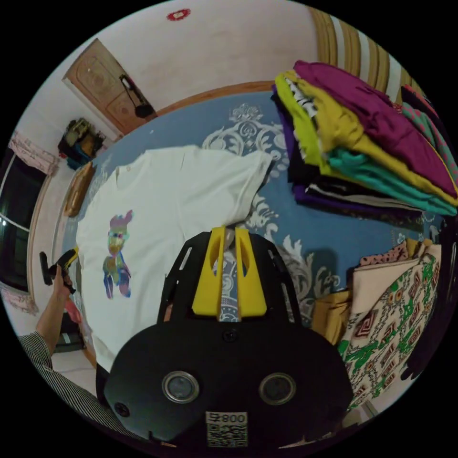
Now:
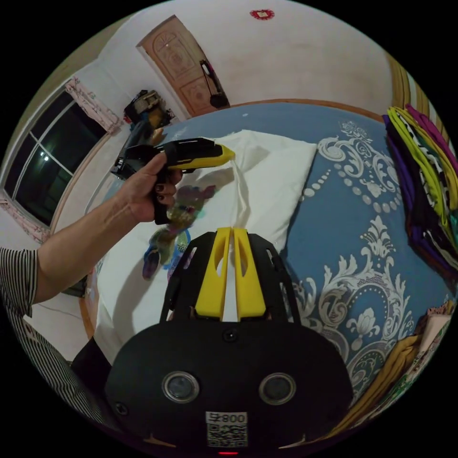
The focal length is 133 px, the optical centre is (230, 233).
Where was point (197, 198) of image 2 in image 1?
[122, 224]
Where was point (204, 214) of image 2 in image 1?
[128, 236]
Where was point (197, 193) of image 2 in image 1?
[121, 220]
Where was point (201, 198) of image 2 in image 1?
[124, 224]
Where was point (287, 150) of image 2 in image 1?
[176, 160]
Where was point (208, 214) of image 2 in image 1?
[131, 235]
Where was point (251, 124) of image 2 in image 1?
[156, 141]
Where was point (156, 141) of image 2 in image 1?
[89, 176]
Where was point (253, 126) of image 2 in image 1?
[155, 143]
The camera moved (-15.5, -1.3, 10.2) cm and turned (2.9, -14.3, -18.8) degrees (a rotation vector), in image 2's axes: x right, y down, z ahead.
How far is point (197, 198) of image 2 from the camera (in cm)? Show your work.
Same point in image 1: (122, 224)
Lens distortion: too large to triangulate
Estimated depth ~ 36.0 cm
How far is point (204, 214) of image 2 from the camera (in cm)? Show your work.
Same point in image 1: (128, 236)
Lens distortion: too large to triangulate
Estimated depth ~ 32.5 cm
